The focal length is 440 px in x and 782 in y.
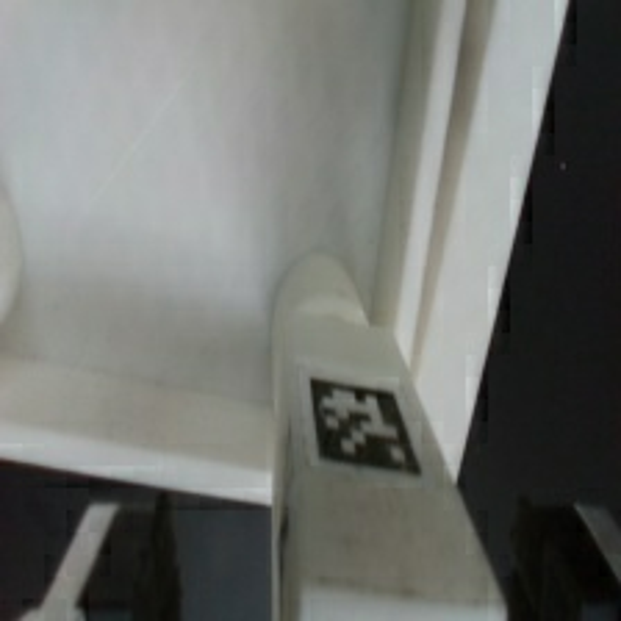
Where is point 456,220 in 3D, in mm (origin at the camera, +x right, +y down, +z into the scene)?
(41, -14, 128)

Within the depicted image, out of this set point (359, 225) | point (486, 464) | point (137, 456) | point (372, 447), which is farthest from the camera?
point (486, 464)

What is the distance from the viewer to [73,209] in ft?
0.46

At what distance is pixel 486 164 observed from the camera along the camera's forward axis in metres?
0.13

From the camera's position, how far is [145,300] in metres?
0.15

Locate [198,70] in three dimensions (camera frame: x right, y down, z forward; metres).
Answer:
(-0.037, -0.042, 0.138)

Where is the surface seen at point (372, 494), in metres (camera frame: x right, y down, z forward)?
(0.010, 0.019, 0.076)

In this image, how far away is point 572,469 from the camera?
0.18 metres

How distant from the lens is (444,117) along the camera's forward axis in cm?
12.3

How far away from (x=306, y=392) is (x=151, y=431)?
2.57 inches

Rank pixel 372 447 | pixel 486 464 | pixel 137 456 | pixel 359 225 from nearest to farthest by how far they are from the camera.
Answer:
1. pixel 372 447
2. pixel 137 456
3. pixel 359 225
4. pixel 486 464

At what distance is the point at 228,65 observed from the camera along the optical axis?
0.455 ft

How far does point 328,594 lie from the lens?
0.201ft

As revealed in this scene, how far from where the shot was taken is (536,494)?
18.3cm

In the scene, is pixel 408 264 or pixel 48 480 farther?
pixel 48 480

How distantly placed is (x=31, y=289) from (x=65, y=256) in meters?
0.01

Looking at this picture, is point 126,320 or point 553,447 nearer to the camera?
point 126,320

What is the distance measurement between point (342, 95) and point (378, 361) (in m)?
0.06

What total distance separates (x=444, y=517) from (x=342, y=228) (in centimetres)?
8.6

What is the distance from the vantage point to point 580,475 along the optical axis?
0.602 feet

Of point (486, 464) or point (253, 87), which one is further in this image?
point (486, 464)

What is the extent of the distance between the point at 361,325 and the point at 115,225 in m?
0.08

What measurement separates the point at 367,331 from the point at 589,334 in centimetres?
10.6
